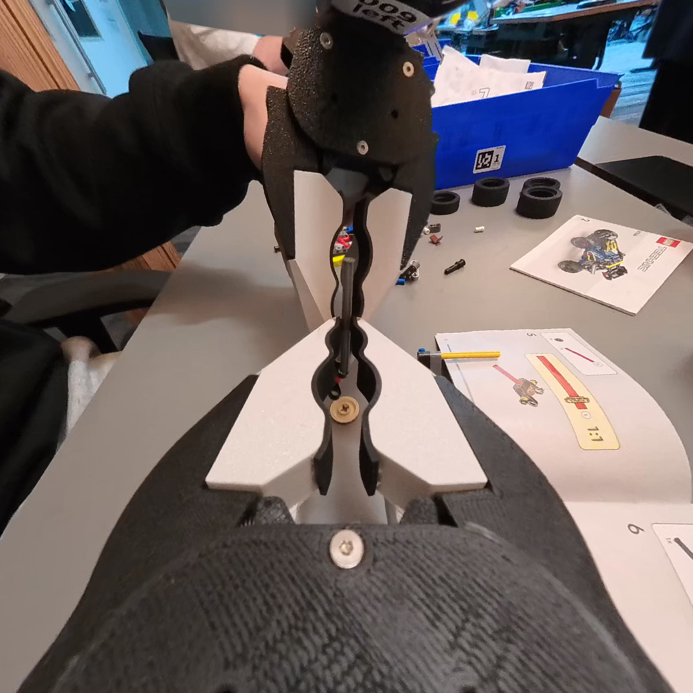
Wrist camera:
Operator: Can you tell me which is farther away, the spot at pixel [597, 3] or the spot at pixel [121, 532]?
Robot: the spot at pixel [597, 3]
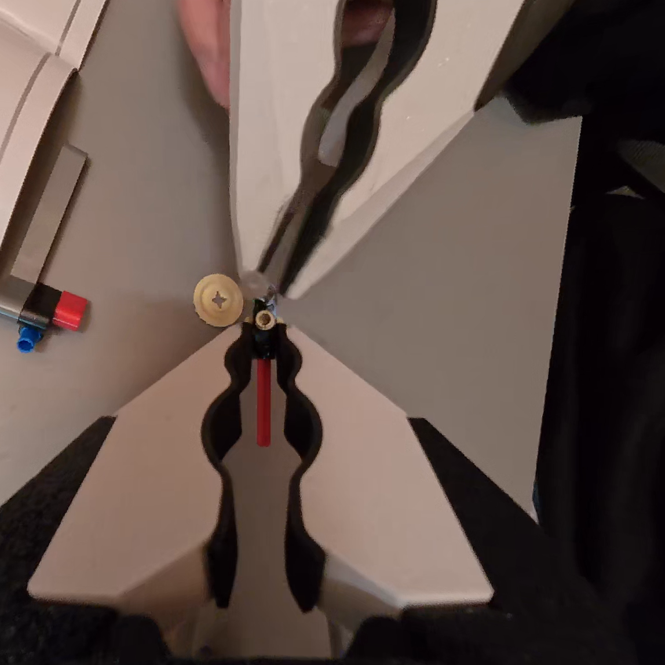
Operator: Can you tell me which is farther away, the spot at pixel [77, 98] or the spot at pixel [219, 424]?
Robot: the spot at pixel [77, 98]
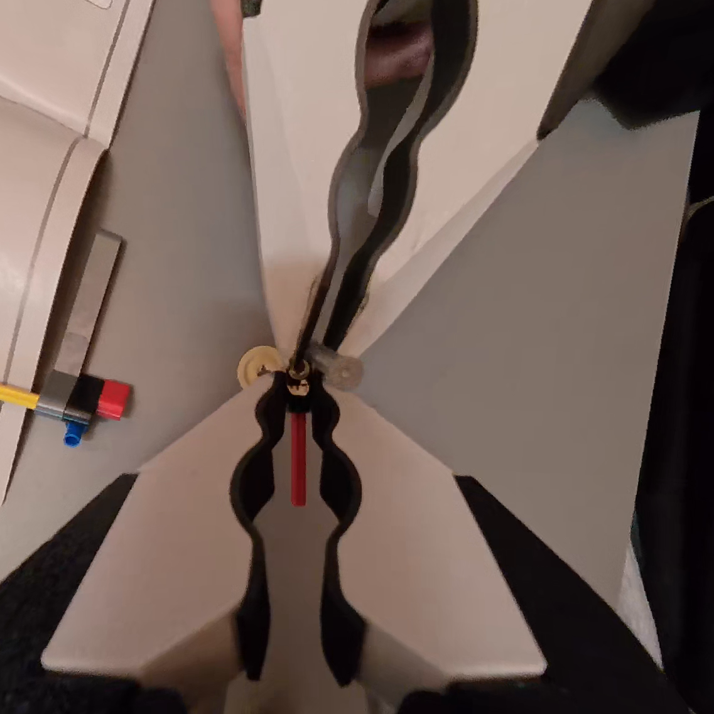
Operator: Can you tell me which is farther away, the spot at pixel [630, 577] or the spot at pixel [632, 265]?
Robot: the spot at pixel [630, 577]
